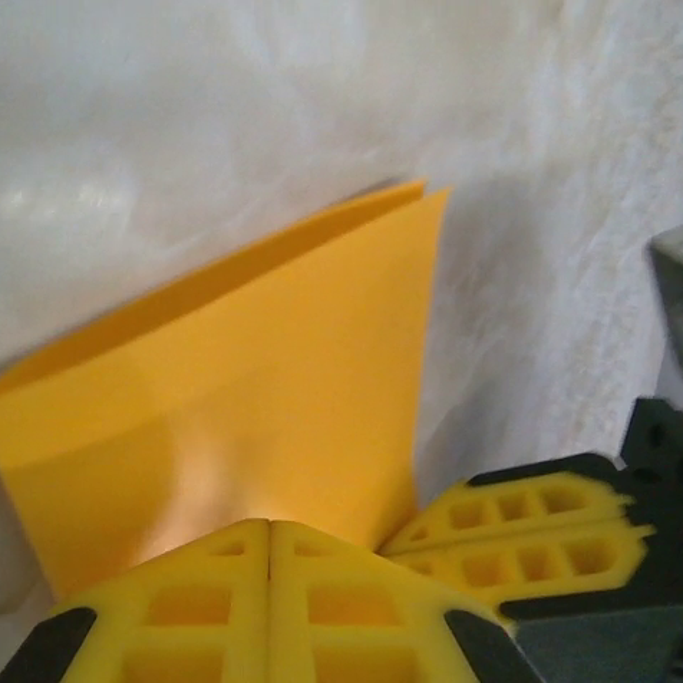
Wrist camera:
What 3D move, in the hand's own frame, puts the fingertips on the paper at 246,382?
0.4 cm left, 2.4 cm up, 1.4 cm forward
